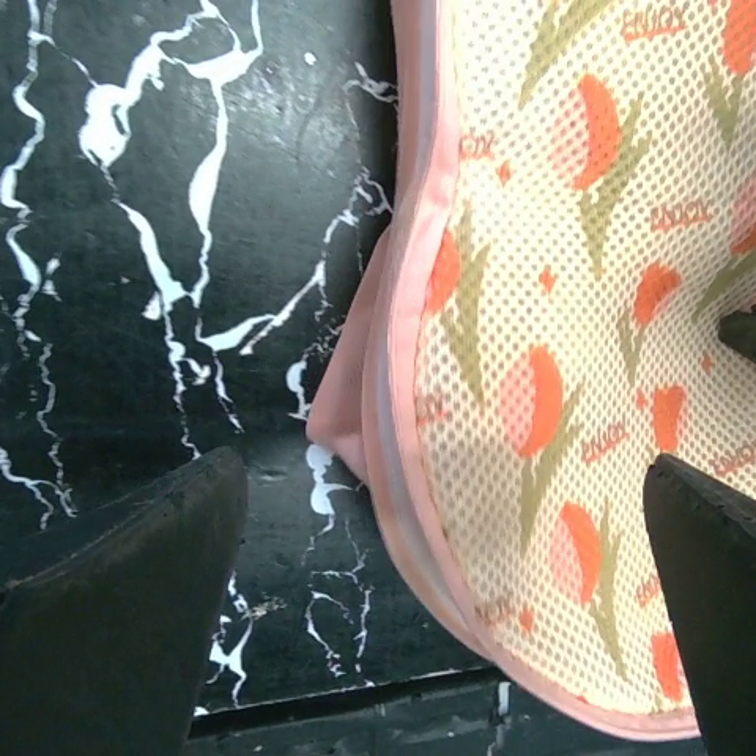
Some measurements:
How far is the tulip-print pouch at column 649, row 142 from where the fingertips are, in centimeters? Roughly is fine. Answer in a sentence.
From the end effector fingertips to the tulip-print pouch at column 649, row 142 it is 11 cm.
